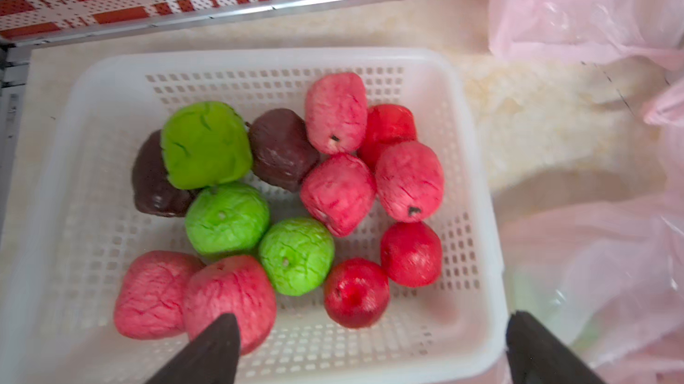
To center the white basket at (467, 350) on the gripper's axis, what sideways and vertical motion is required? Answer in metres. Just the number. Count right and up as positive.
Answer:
(0.070, -0.132)
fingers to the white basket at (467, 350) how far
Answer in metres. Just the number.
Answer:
0.169
